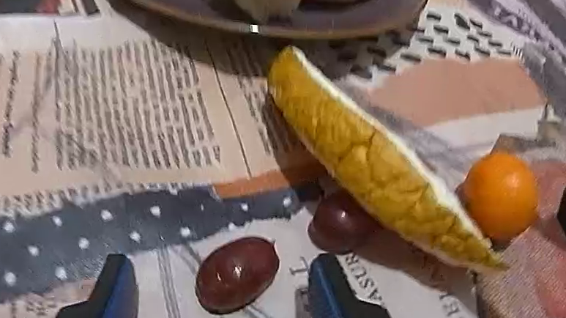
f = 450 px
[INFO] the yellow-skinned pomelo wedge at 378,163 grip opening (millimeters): 23
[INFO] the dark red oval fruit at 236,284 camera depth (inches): 5
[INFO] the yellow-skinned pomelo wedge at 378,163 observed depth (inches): 5
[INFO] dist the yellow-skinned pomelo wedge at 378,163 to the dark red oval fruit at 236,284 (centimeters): 6
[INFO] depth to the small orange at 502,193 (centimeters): 14
